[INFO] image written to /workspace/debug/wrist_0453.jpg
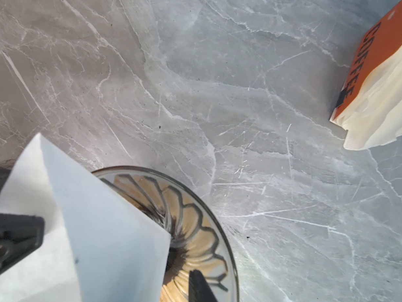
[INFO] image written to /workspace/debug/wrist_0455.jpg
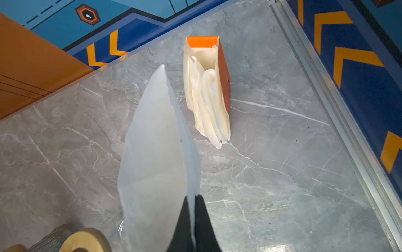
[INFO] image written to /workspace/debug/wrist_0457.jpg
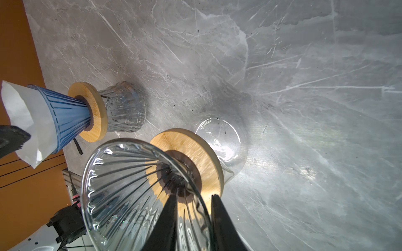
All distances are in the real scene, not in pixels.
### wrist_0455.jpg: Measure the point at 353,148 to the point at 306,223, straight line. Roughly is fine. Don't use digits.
fifteen centimetres

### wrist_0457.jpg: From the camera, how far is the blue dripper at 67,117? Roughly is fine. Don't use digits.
twenty centimetres

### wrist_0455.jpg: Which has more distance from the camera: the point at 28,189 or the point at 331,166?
the point at 28,189

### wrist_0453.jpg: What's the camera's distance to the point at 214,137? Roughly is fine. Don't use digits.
thirty-one centimetres

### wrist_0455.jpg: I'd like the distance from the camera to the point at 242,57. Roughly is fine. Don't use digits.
thirty-two centimetres

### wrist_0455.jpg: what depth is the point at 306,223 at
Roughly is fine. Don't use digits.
twenty-four centimetres

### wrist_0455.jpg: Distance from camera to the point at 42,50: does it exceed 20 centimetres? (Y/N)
Y

